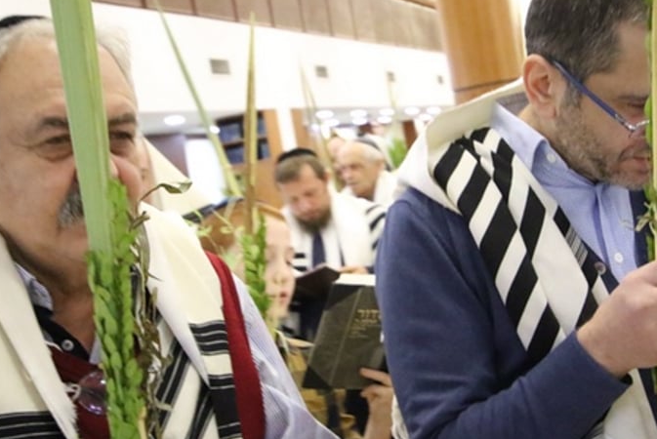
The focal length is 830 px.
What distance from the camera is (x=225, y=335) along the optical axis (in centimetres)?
121

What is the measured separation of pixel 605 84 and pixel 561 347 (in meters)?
0.37

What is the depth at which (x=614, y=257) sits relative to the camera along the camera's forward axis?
1.20 metres

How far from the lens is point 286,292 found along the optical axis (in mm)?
2334

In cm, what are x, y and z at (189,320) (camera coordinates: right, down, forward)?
(-20, 14, 118)

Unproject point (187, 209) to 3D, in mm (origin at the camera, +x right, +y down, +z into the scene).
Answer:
(-366, -27, 2168)

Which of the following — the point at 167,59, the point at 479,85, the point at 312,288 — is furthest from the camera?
the point at 167,59

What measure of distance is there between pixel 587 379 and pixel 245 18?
1064cm

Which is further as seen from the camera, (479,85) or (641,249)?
(479,85)

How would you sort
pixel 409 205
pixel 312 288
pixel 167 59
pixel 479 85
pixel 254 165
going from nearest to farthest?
1. pixel 409 205
2. pixel 254 165
3. pixel 312 288
4. pixel 479 85
5. pixel 167 59

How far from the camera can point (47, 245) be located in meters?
1.07

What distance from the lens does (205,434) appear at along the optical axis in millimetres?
1118

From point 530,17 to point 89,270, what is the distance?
2.56 ft

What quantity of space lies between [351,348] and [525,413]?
57cm

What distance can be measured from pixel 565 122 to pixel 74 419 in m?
0.77

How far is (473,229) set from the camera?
1161 millimetres

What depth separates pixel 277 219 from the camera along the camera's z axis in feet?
8.14

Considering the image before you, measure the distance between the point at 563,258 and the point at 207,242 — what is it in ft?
3.86

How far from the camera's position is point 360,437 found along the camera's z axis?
1915 millimetres

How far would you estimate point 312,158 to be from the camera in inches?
157

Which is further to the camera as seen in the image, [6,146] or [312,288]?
[312,288]

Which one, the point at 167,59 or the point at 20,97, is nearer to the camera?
the point at 20,97

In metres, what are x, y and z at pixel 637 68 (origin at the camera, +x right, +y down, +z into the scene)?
(0.41, -0.20, 1.10)
